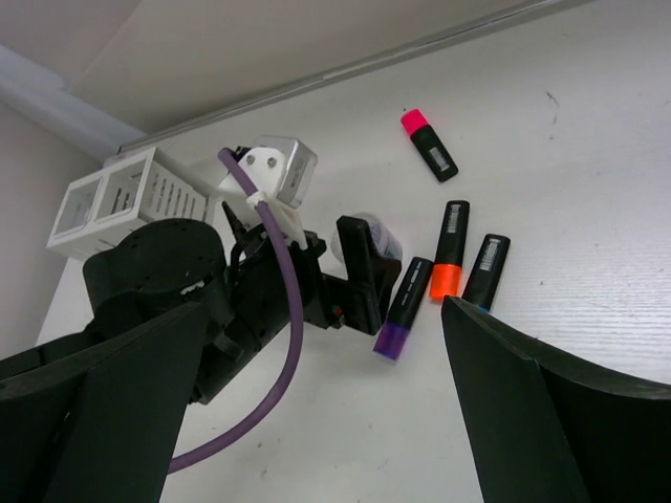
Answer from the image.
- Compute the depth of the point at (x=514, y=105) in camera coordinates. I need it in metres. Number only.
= 0.45
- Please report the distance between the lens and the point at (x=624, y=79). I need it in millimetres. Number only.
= 398
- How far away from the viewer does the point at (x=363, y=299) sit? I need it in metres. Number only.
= 0.32
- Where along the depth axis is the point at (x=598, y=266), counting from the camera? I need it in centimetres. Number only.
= 35
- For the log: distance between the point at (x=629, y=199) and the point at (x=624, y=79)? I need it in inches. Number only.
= 5
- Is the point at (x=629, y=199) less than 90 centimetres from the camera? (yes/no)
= yes
